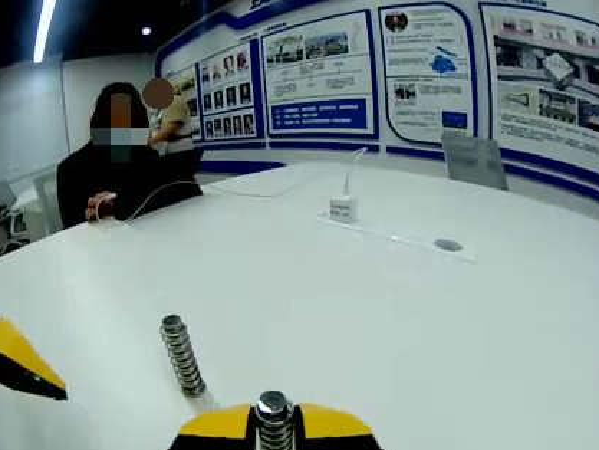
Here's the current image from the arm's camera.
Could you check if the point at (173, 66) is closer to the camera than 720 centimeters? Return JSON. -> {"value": true}
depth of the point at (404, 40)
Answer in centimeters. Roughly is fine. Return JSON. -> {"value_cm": 179}
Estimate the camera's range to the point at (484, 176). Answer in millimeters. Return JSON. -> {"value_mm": 1202}
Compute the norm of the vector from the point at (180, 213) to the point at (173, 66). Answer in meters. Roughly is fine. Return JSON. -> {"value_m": 4.19}
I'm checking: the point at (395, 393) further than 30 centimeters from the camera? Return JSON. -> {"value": false}
